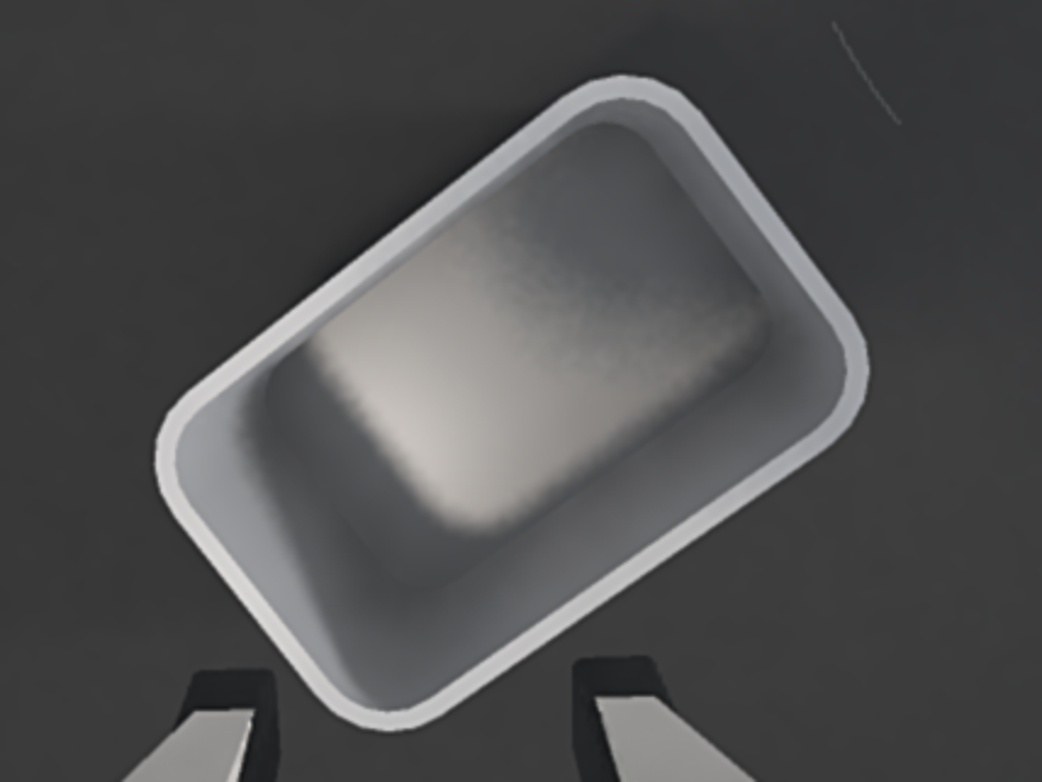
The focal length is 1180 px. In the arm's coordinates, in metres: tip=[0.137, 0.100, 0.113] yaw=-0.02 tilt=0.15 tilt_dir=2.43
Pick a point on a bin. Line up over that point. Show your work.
Bin: at (512, 405)
Spot straight below the gripper: (493, 429)
Error right in the picture ≈ 0.006 m
Error up in the picture ≈ 0.006 m
Picture right, in the arm's axes = (cos(yaw), sin(yaw)) = (cos(-0.02), sin(-0.02)) = (1.000, -0.020)
Picture up, in the arm's axes = (-sin(yaw), cos(yaw)) = (0.020, 1.000)
Move = error right × picture right + error up × picture up = 0.006 × (1.000, -0.020) + 0.006 × (0.020, 1.000) = (0.006, 0.006) m
Target = tip + move = (0.137, 0.100) + (0.006, 0.006) = (0.143, 0.106) m
Distance to move = √(0.006² + 0.006²) = 0.008 m
Lined up before the move (within 0.02 m)? 0.008 < 0.02, so yes
